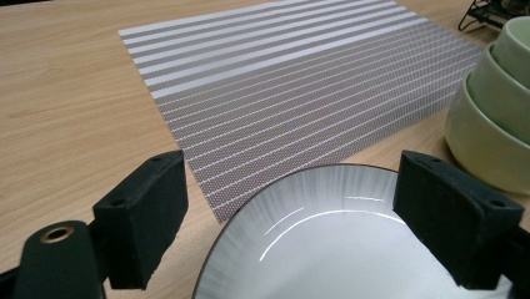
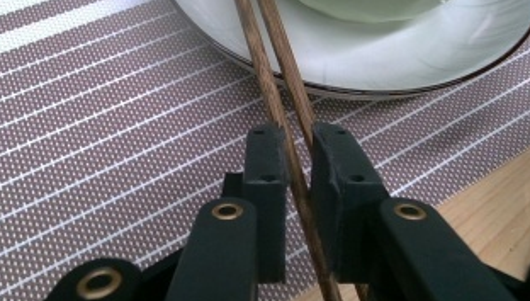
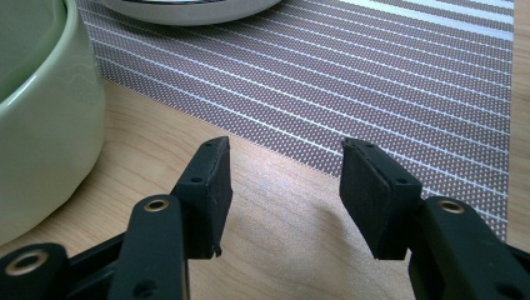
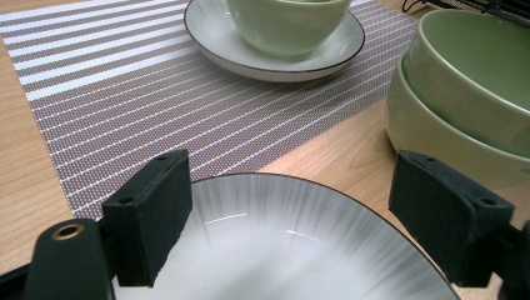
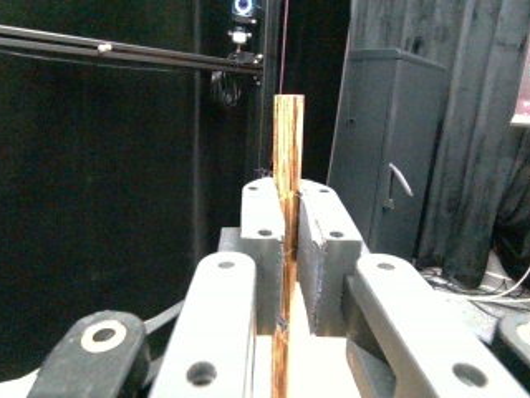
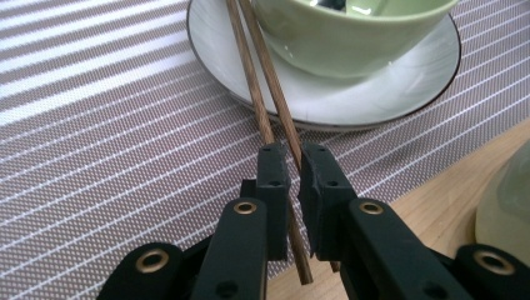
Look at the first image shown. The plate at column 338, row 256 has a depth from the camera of 17.6cm.
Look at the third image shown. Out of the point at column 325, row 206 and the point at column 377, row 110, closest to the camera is the point at column 325, row 206.
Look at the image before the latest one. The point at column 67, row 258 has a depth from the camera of 104.8cm.
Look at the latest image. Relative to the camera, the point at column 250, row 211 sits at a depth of 7.0cm.
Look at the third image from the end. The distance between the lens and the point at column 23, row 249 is 14.5cm.
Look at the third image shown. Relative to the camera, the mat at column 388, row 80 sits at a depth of 16.0cm.
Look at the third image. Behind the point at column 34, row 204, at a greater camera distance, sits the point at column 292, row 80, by 6.8cm.
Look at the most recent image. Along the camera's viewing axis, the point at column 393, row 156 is 16.9cm out.
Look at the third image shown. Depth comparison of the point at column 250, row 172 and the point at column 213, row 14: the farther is the point at column 213, row 14.
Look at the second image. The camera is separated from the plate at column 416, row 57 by 16.7cm.
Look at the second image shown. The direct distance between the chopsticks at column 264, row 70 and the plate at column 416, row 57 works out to 8.9cm.
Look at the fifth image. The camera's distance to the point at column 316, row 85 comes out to 136.6cm.
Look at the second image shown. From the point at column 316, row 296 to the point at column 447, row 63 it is 11.1cm.
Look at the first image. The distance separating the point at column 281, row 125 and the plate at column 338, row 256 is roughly 13.0cm.
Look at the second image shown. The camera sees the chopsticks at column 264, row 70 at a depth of 11.5cm.
